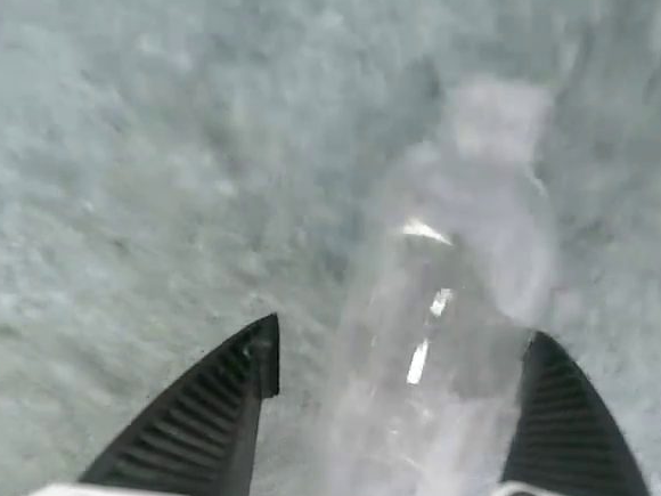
**Question:** So is the spot at pixel (133,229) further from the camera than 22 cm, would you say? Reply YES or NO.
**Answer:** NO.

**Question:** Quick check: how far is the spot at pixel (587,209) from the spot at pixel (11,395) (centimetres)? Answer in a sentence.
**Answer:** I get 16.5 cm.

**Question:** what is distance of the spot at pixel (11,395) to the camera
Use centimetres. Tell me briefly.
**Answer:** 15.0 cm.

**Question:** Can you measure the spot at pixel (359,469) to the spot at pixel (25,210) (centimetres)? Answer in a sentence.
**Answer:** My estimate is 11.9 cm.

